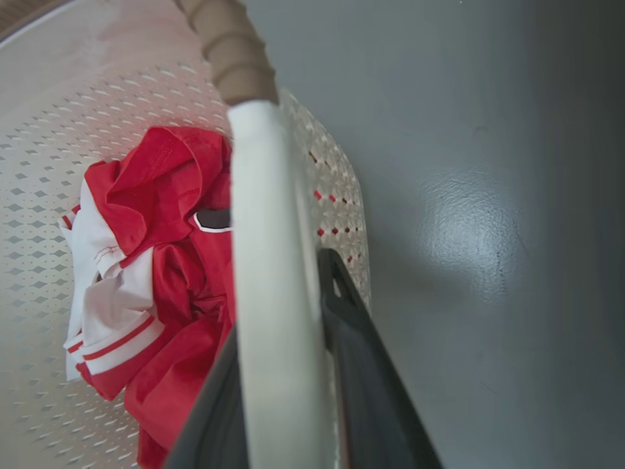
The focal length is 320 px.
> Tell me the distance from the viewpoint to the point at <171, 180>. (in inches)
I'd say 7.8 in.
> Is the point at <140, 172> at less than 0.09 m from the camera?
Nope.
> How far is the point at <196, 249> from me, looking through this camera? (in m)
Roughly 0.200 m from the viewpoint.
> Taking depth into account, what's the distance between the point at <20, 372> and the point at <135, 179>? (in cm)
Estimated: 16.5 cm.
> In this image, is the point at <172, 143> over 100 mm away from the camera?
Yep.
